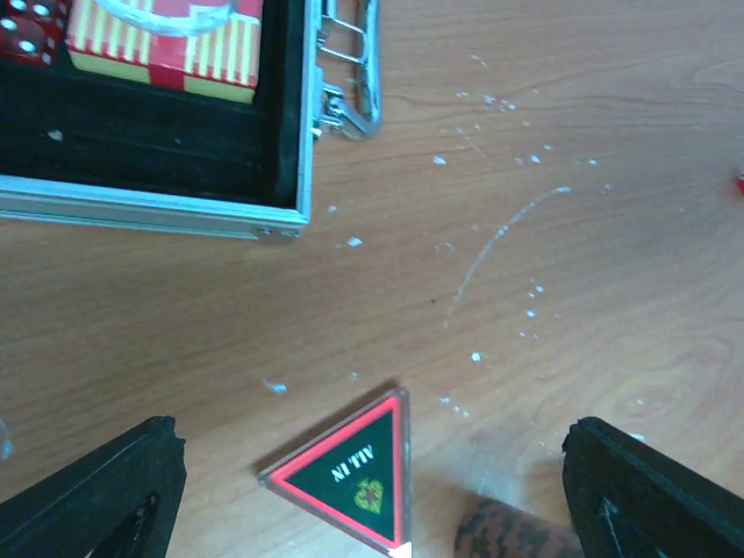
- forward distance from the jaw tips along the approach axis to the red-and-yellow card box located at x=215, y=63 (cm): 12.1
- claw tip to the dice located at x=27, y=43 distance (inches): 7.2
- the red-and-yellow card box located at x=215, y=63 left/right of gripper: left
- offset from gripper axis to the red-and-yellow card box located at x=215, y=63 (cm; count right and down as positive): -6.2, -7.5
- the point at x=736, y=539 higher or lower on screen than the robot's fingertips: lower
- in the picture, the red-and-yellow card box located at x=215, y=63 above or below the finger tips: above
